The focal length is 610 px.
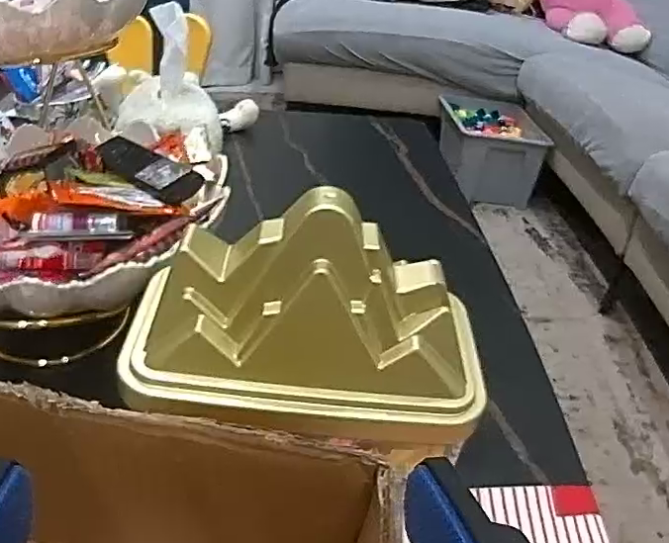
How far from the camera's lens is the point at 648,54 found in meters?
1.869

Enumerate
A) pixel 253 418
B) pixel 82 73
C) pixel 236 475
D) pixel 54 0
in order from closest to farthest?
pixel 236 475, pixel 253 418, pixel 54 0, pixel 82 73

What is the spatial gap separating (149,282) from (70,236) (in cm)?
6.6

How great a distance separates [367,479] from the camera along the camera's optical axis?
232 millimetres

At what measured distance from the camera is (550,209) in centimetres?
170.3

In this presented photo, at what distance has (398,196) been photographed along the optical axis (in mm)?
763

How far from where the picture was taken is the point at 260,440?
227mm

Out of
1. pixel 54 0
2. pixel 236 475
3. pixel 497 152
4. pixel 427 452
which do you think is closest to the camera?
pixel 236 475

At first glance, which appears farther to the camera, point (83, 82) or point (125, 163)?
point (83, 82)

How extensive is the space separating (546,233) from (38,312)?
1.433 meters

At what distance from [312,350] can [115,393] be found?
203 millimetres

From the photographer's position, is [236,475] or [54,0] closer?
[236,475]

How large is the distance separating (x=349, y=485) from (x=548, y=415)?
295mm

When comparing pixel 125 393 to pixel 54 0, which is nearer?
pixel 125 393

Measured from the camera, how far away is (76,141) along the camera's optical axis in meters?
0.511

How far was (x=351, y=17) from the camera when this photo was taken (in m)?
1.729

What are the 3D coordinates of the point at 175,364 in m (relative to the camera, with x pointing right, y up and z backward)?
(-0.084, -0.050, -0.314)

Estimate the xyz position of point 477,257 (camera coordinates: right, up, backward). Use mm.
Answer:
(158, 16, -660)

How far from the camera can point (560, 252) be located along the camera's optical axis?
1.514 m

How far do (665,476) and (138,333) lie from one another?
972 millimetres

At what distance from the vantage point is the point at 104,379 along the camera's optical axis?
17.51 inches

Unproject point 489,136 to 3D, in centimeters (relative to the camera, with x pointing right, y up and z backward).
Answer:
(41.7, 35.2, -155.7)

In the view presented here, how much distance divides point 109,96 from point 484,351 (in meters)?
0.595
